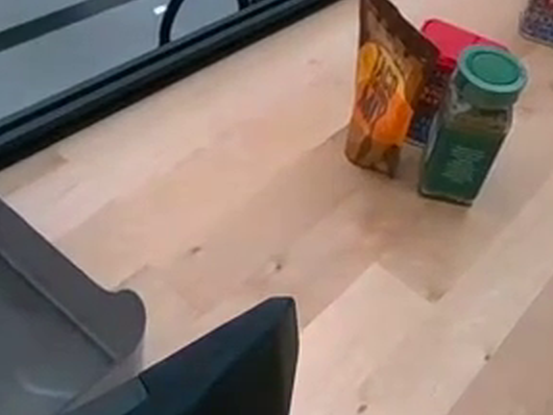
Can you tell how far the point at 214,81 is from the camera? 19.2 in
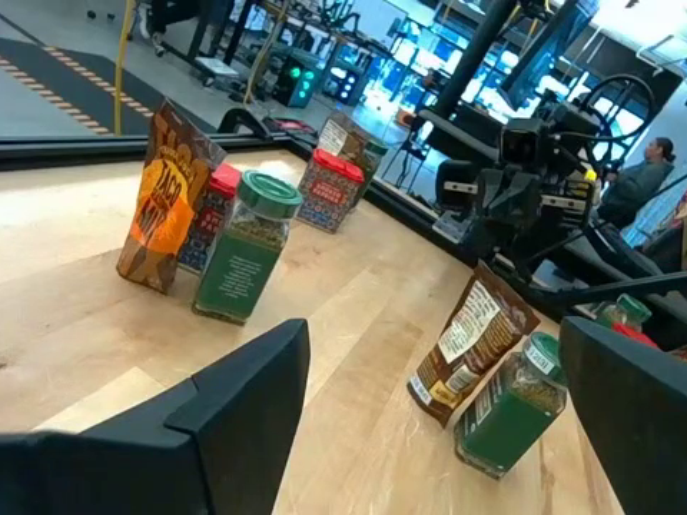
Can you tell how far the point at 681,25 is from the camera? 160.5 in
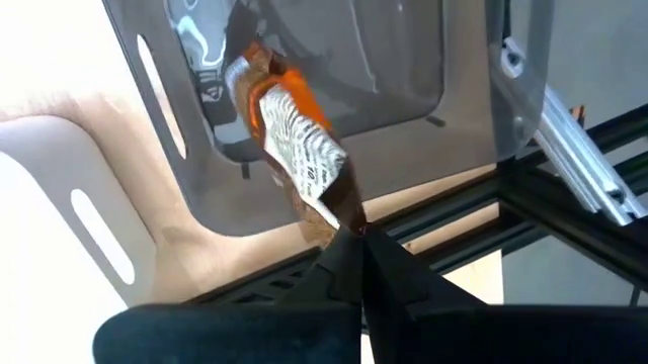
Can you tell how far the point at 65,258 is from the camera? 5.8 in
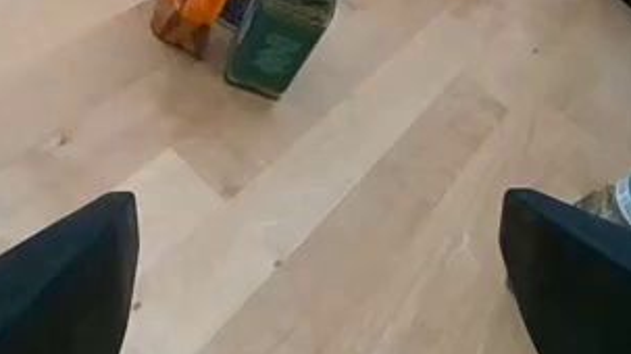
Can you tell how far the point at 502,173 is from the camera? 19.9 in
